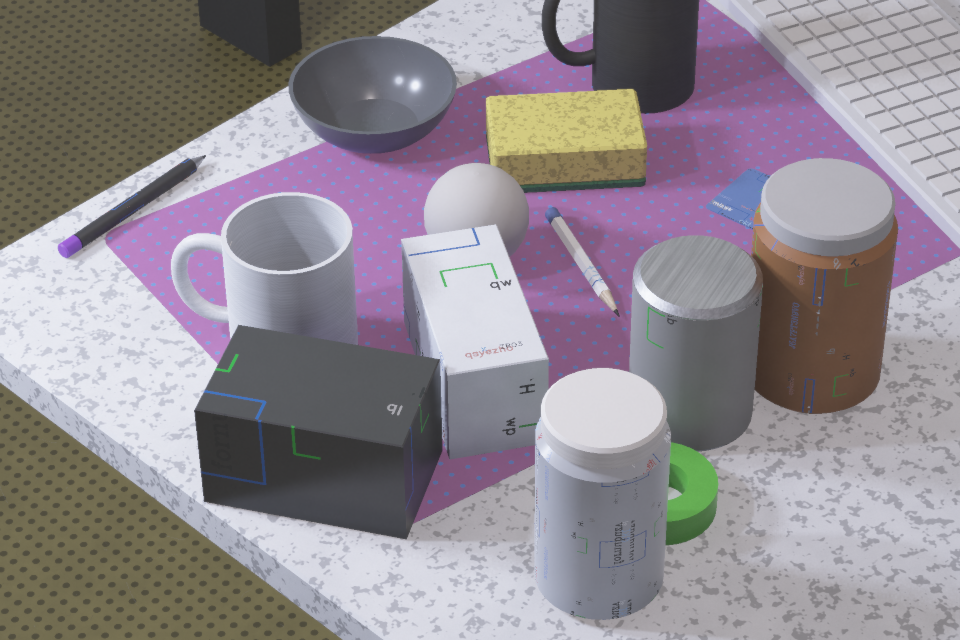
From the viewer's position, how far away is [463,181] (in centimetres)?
163.4

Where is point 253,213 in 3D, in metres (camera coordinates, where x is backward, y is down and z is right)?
(-1.576, -0.064, -0.136)

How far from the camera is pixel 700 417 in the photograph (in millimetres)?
1518

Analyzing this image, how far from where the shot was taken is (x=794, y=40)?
183.3 centimetres

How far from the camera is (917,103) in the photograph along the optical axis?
1775 mm

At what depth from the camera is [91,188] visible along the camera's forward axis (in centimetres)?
322.0

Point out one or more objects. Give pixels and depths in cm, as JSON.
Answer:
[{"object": "pencil", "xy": [581, 258], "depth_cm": 166.5}, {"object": "jar", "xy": [601, 493], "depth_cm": 137.1}]

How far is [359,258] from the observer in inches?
66.16

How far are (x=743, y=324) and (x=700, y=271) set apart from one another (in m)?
0.04

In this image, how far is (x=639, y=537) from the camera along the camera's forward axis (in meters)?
1.40

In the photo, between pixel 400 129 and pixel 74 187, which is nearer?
pixel 400 129

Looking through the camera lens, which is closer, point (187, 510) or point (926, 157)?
point (187, 510)

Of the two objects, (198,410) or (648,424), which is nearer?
(648,424)

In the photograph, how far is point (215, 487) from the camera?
1.50 metres

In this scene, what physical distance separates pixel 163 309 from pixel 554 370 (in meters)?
0.25

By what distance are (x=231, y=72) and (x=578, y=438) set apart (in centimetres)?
211.1

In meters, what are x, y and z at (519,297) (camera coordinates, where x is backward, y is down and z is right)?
(-1.545, -0.013, 0.023)

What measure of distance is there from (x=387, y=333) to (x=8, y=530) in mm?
1248
